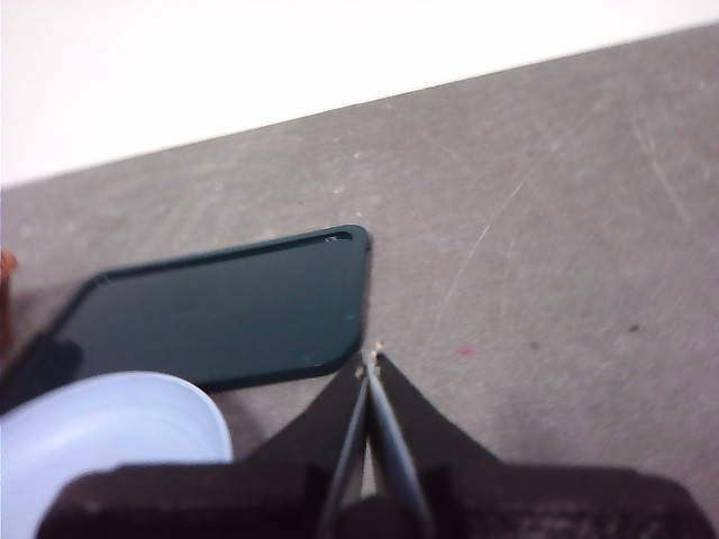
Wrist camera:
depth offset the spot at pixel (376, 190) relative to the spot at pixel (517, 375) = 22 centimetres
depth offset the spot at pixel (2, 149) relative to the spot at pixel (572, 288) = 47 centimetres
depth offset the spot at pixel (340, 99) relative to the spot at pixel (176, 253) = 26 centimetres
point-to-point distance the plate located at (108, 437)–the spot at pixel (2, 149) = 70 centimetres
